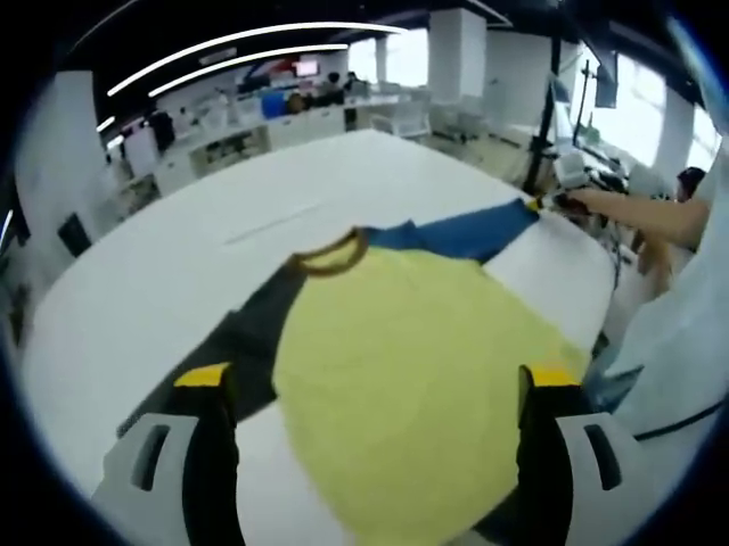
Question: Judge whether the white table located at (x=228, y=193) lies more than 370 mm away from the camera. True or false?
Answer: True.

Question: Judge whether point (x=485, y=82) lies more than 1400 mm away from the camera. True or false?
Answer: True.

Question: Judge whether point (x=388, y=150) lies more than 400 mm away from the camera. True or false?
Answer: True.

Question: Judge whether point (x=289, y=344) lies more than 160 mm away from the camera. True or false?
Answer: True.

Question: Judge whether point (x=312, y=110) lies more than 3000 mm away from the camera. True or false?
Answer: False.

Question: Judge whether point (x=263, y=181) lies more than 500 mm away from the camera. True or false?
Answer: True.

